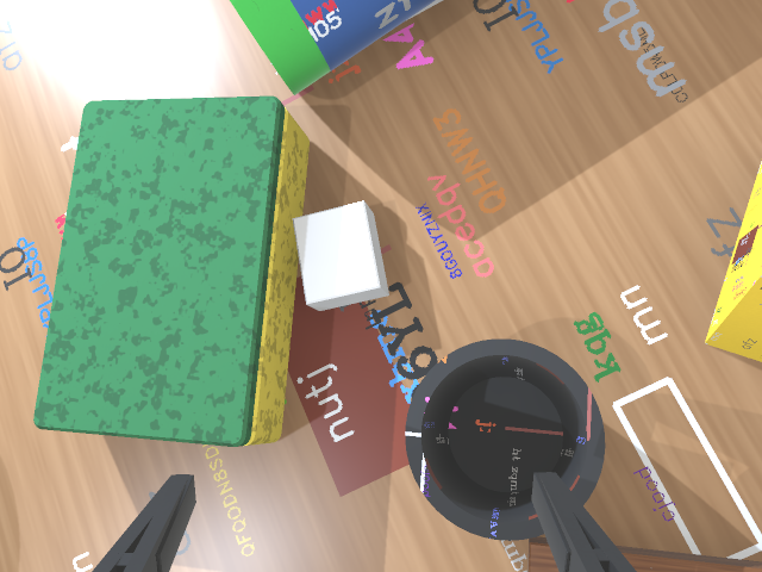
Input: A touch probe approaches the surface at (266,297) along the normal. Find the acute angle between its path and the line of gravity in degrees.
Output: 90
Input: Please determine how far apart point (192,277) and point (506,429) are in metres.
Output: 0.11
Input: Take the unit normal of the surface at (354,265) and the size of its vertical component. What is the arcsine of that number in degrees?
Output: 90
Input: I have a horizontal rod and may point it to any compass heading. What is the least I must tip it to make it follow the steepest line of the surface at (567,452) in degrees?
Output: 75
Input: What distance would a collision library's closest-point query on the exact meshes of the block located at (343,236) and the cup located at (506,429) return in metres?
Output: 0.03
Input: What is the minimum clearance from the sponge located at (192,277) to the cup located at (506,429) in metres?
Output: 0.05
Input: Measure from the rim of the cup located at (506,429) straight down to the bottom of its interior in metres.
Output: 0.03
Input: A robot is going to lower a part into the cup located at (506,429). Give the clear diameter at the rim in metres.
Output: 0.04
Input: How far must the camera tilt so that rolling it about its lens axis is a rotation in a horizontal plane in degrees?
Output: 16
